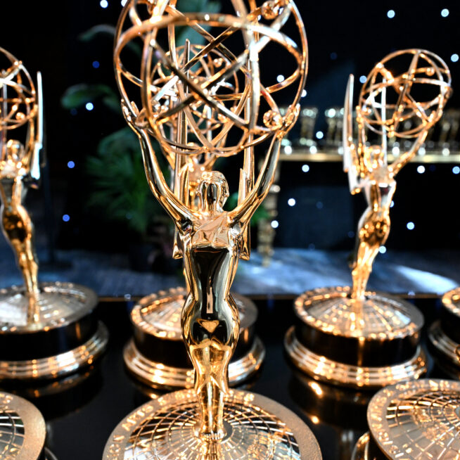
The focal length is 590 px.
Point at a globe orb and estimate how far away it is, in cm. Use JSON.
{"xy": [404, 93], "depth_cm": 66.3}
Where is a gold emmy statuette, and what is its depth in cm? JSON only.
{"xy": [373, 168], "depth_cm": 67.2}
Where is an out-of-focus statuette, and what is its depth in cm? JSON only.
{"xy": [15, 167], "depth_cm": 67.7}
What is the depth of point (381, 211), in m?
0.683
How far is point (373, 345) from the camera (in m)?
0.648
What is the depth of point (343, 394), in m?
0.632
